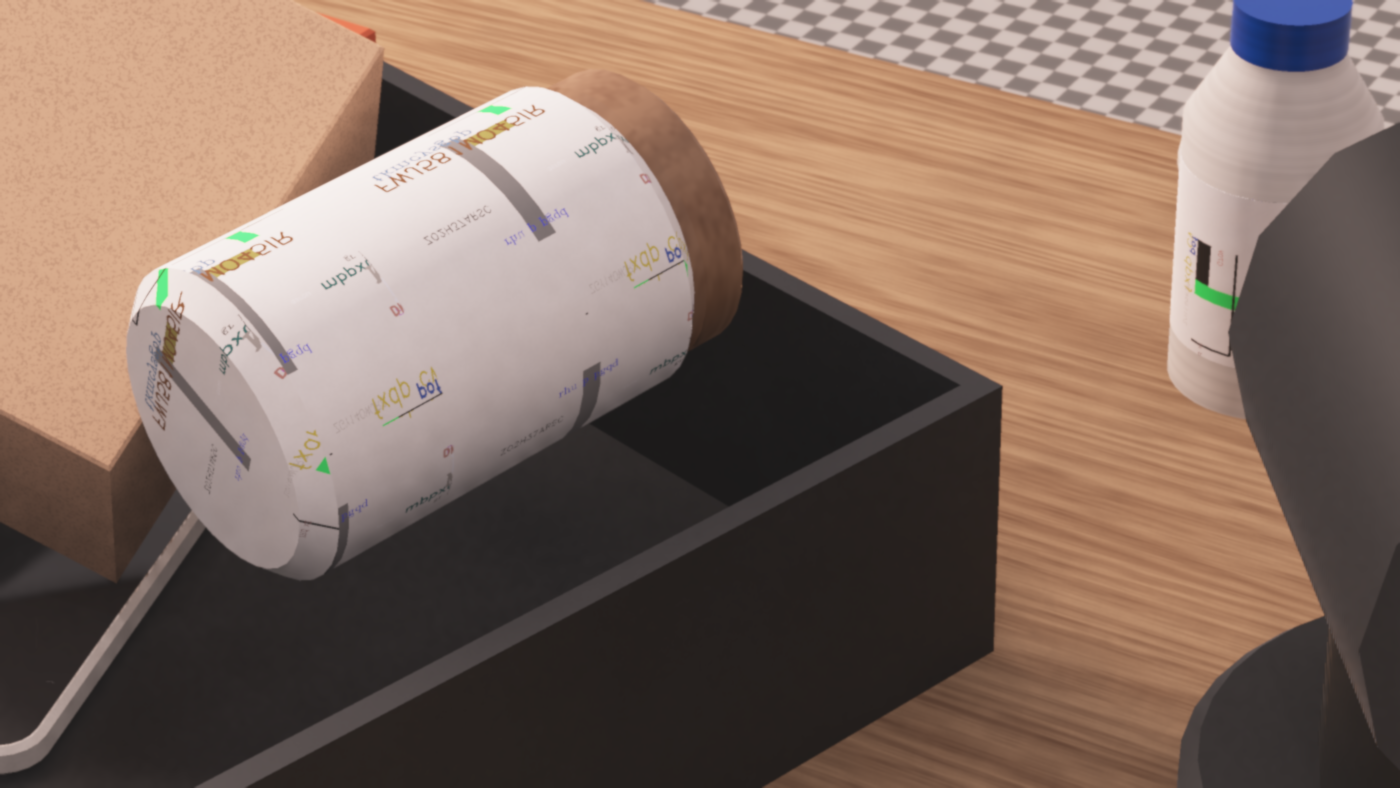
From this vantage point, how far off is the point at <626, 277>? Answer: Approx. 79.0 cm.
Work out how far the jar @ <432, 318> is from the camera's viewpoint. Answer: Approx. 76.3 cm.
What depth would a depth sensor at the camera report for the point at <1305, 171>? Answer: Approx. 89.7 cm.
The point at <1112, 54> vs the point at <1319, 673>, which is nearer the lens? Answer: The point at <1319, 673>.
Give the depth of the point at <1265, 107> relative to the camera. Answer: Approx. 89.7 cm.
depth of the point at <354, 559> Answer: Approx. 88.4 cm.
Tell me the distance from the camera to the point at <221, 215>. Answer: Approx. 82.8 cm.
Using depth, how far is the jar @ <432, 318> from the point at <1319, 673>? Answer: Approx. 21.0 cm.
